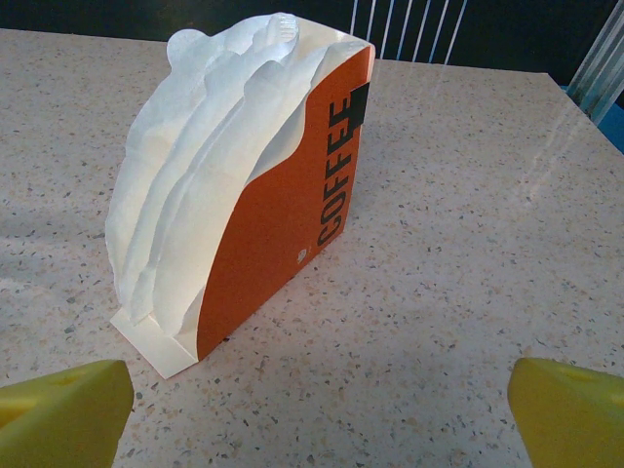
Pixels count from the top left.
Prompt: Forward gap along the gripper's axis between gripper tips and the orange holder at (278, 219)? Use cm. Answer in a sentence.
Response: The gripper's remaining advance to be level with the orange holder at (278, 219) is 8.4 centimeters.

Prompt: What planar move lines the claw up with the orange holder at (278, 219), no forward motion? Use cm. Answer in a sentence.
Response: Aiming the tool tip at the orange holder at (278, 219) without moving forward requires 1.7 centimeters to the left and 0.6 centimeters up.

